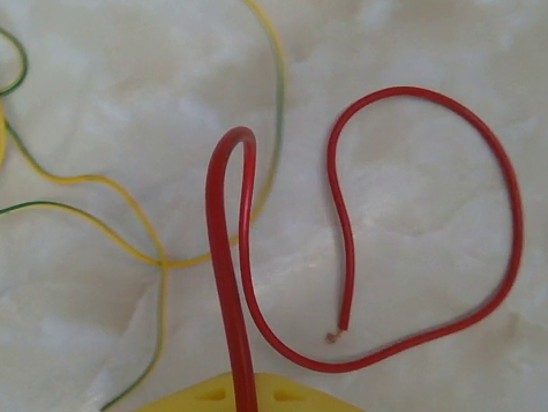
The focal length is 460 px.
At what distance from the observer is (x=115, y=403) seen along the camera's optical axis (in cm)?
14.4

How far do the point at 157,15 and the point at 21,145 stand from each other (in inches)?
2.59

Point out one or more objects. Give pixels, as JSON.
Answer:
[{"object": "loose red cable", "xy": [223, 251]}]

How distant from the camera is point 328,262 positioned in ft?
0.54

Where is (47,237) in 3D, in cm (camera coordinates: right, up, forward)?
(-7.5, -1.0, 14.6)

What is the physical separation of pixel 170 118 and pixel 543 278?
6.04 inches

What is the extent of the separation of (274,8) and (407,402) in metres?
0.15

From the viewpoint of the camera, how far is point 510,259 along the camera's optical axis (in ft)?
0.58

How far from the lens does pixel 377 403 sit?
16.0 centimetres

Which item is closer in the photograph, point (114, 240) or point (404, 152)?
point (114, 240)

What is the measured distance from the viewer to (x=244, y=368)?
0.230 ft

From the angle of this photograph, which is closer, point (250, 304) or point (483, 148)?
point (250, 304)

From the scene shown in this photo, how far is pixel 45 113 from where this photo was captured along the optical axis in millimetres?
151

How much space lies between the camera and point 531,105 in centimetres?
18.7

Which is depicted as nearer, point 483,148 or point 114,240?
point 114,240

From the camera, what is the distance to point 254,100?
0.17 m

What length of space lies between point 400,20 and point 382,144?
50mm

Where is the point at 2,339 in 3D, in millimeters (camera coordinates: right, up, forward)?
(-88, -43, 139)
